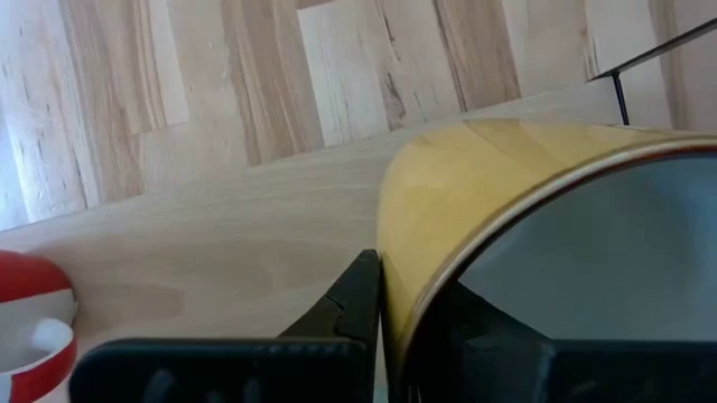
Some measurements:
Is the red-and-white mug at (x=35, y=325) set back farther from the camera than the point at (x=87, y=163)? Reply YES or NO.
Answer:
NO
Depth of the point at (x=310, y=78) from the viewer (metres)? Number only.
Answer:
0.243
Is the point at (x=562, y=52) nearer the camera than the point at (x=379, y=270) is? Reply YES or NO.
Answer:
NO
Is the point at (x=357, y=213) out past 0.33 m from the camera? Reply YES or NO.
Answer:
NO
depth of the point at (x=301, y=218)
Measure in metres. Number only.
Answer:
0.200
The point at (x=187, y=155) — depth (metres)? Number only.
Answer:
0.250
